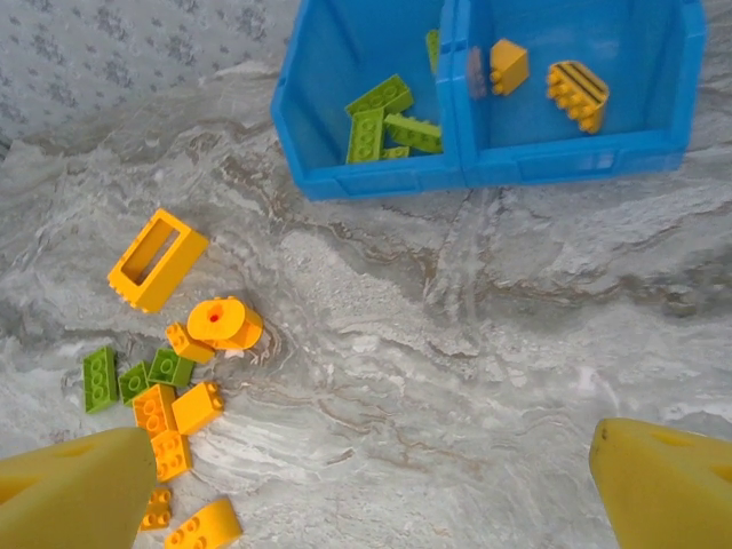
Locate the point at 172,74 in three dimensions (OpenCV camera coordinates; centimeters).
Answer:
(-28.8, -29.5, 65.4)

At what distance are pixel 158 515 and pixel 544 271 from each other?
1.224ft

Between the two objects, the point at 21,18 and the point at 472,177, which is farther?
the point at 21,18

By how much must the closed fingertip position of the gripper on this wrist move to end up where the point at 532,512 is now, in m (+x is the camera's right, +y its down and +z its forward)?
(0.107, 0.121, 0.197)

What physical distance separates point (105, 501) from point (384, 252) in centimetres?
34.4

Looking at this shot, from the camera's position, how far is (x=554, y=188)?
0.377m

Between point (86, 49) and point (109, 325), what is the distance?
40.4 centimetres

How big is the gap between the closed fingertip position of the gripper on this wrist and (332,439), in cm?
28.3

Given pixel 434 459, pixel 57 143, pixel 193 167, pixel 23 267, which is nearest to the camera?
pixel 434 459

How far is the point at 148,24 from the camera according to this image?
58.1 centimetres

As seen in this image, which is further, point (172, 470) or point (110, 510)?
point (172, 470)

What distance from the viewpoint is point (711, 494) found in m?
0.063

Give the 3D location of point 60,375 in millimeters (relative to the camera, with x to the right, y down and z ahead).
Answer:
(-344, 113, 495)

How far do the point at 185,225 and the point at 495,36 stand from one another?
1.248 ft

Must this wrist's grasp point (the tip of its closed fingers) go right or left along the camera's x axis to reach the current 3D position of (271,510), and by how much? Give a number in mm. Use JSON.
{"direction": "left", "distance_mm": 77}

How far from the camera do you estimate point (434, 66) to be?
467 millimetres

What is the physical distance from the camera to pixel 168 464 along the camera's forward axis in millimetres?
388

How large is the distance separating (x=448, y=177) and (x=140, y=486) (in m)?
0.325

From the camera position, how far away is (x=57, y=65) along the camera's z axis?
643mm

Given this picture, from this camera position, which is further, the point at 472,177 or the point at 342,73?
the point at 342,73

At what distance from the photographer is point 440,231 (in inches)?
15.69

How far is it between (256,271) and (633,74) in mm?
392

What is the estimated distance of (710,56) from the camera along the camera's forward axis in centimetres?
37.5

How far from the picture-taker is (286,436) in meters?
0.372

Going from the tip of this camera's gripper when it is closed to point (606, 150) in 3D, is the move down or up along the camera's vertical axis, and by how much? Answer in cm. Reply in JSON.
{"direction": "up", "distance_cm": 12.4}

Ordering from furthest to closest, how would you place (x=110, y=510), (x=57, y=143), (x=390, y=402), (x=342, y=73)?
(x=57, y=143)
(x=342, y=73)
(x=390, y=402)
(x=110, y=510)

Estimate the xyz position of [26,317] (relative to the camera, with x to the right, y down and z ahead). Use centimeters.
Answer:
(-42.9, 5.3, 55.6)
